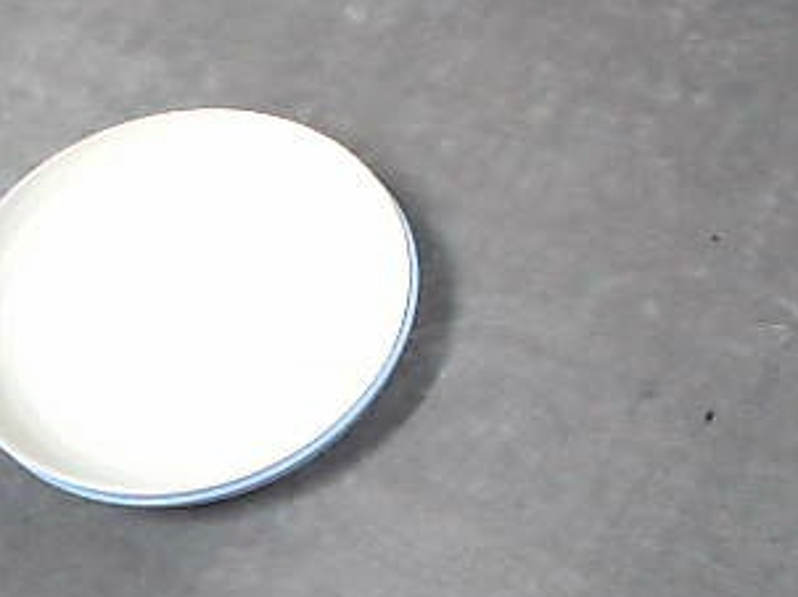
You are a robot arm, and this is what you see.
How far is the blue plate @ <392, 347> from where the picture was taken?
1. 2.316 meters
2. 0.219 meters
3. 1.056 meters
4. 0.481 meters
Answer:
4
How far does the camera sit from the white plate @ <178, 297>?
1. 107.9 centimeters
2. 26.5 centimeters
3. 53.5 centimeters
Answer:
3
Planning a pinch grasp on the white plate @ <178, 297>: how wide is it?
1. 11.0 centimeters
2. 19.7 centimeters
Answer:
2
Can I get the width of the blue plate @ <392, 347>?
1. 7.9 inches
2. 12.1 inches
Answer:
1
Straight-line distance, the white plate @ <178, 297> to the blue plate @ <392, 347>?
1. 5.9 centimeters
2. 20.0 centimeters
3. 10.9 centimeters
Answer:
3
